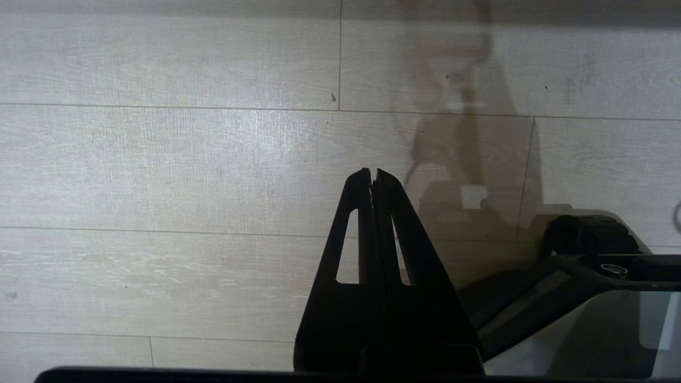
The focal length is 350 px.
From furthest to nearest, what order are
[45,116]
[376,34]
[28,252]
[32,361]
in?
[32,361] → [28,252] → [45,116] → [376,34]

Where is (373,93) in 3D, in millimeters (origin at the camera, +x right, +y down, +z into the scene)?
(44, -145, 500)

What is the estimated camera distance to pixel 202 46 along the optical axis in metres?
0.488

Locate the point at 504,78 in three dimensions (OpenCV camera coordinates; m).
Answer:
(0.229, -0.164, 0.492)

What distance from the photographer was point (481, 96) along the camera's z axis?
0.499 meters

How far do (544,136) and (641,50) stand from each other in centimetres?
16.6

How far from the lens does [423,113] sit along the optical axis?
50.6 cm

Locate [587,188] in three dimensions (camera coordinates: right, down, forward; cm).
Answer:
(37.4, -0.9, 52.8)

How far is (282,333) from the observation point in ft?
1.954

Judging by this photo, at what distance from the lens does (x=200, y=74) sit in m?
0.497

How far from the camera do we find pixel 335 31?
1.579ft

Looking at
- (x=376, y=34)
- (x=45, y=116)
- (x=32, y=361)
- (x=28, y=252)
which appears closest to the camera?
(x=376, y=34)

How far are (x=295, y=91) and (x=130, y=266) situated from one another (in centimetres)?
39.8

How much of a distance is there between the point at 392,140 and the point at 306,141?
12.8cm

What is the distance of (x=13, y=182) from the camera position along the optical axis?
543 mm

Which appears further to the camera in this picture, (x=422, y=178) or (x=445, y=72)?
(x=422, y=178)

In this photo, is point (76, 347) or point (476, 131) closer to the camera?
point (476, 131)

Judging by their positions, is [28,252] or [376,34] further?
[28,252]

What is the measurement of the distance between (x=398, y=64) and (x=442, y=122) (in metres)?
0.106

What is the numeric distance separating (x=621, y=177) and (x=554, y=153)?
0.112 meters

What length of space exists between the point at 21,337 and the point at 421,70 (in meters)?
0.816

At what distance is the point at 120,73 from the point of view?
0.499 meters

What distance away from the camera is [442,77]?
494 millimetres
